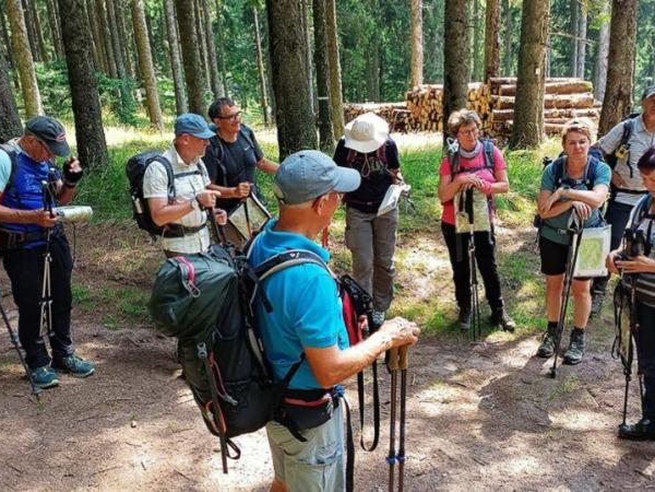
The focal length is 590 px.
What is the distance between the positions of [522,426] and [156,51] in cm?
4342

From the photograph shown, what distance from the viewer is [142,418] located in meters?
4.39

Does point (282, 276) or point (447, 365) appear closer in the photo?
point (282, 276)

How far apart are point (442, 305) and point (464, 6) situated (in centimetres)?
474

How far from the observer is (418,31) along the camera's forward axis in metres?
21.1

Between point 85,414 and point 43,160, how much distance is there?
6.37 feet

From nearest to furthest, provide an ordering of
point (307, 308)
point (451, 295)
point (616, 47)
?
point (307, 308) < point (451, 295) < point (616, 47)

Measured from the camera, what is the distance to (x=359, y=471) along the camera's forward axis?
3831 mm

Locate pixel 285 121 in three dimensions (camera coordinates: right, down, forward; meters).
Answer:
(-0.56, -1.65, 7.83)

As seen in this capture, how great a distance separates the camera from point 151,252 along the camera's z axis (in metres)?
7.80

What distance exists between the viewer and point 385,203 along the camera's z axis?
554cm

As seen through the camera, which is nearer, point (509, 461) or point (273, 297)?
point (273, 297)

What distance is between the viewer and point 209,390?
2253mm

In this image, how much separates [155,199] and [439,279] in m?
3.99

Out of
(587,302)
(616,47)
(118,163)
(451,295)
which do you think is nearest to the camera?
(587,302)

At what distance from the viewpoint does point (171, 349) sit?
5660 mm

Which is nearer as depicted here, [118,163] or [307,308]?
[307,308]

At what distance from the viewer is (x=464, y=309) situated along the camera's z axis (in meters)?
6.12

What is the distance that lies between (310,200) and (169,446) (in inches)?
100

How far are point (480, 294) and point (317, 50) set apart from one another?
6646 mm

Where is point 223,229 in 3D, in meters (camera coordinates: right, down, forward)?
(-0.94, -0.15, 5.31)

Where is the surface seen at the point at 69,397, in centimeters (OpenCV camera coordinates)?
(-204, 119, 464)

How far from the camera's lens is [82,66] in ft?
31.3
